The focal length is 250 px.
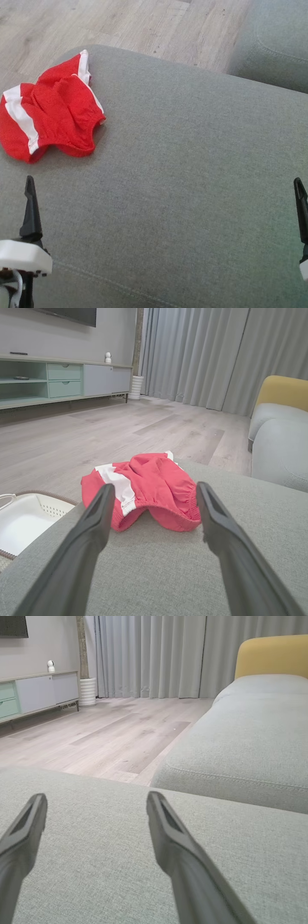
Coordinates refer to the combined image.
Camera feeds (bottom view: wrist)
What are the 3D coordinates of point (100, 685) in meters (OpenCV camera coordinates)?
(-0.905, -1.462, 4.208)

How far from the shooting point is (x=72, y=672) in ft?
9.80

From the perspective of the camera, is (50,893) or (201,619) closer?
(50,893)

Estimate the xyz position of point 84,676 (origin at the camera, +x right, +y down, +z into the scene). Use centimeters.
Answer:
(-100.4, -136.1, 352.1)

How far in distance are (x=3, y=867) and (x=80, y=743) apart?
1971 millimetres

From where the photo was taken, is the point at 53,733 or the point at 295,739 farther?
the point at 53,733

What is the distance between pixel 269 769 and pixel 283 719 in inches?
15.28

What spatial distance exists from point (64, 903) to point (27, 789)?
0.28m

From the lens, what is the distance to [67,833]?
305 mm

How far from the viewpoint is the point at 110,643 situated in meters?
3.92

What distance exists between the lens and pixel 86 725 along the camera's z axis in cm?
245.8

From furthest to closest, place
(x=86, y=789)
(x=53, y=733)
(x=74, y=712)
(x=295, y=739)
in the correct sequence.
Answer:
(x=74, y=712) > (x=53, y=733) > (x=295, y=739) > (x=86, y=789)

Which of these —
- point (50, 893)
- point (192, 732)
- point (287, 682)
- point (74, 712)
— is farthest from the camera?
point (74, 712)

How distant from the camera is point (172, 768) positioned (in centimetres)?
65.5

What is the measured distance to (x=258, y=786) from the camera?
58.2 cm

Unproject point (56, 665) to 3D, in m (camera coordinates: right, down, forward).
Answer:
(-1.306, -1.441, 3.208)

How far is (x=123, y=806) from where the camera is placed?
0.38 meters

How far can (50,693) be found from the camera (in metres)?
2.65

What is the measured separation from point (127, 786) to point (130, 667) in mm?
3878

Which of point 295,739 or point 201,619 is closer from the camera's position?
point 295,739

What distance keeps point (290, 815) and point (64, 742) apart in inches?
72.04

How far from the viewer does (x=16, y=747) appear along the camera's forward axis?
1.84 meters

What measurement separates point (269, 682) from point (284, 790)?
169.7 centimetres
